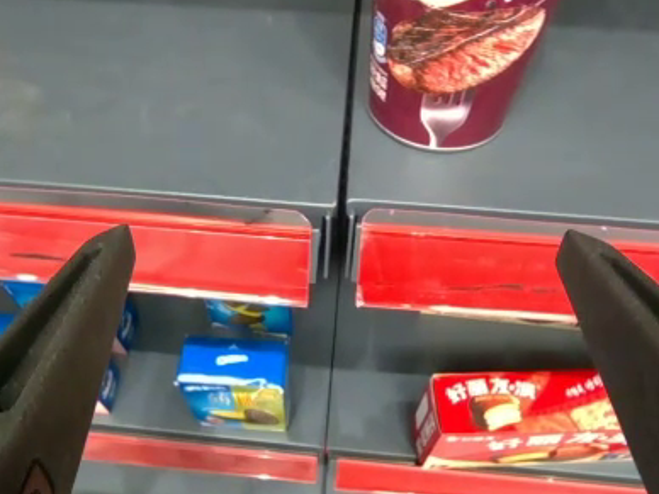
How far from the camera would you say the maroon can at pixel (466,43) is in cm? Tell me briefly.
Looks like 20.7 centimetres.
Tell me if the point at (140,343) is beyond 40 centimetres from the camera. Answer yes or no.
yes
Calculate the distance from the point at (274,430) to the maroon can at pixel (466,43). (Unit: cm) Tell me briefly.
Just about 45.7 centimetres.
